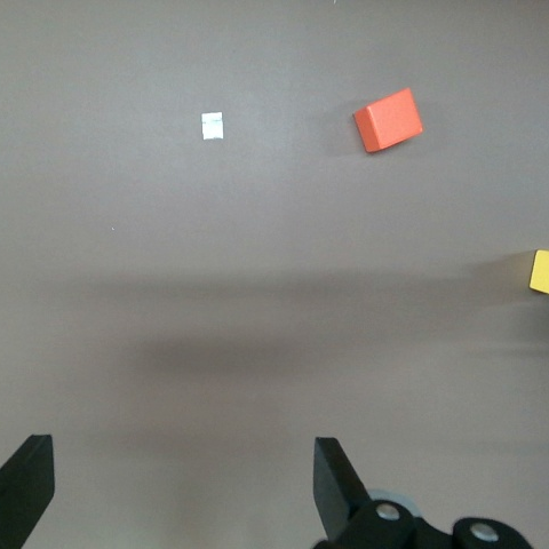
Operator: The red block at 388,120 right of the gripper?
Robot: Yes.
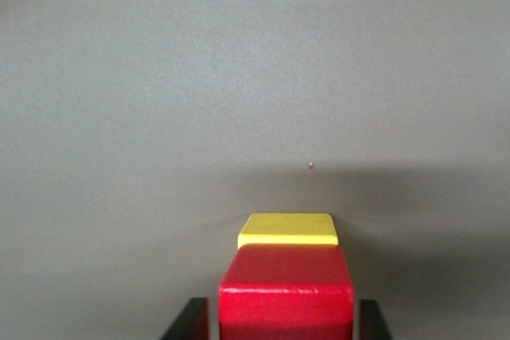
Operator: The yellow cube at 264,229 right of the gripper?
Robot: No.
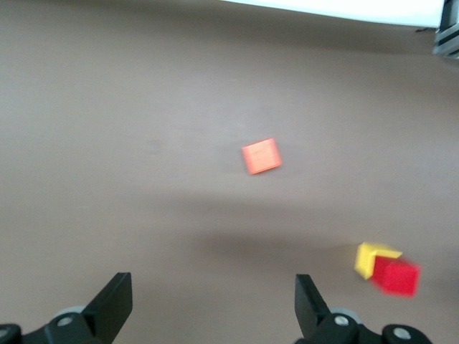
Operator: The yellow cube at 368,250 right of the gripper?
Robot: Yes.
